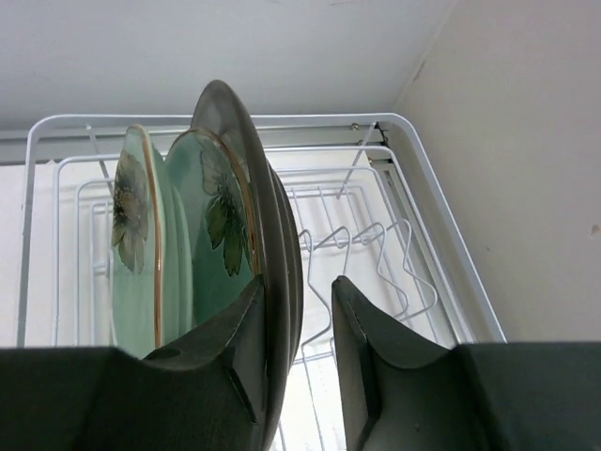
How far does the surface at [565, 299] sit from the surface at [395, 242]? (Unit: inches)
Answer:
around 6.6 inches
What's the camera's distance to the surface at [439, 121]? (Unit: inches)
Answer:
around 17.7 inches
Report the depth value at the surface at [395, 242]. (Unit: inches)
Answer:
around 16.5 inches
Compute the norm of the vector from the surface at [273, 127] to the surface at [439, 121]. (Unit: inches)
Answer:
around 8.0 inches
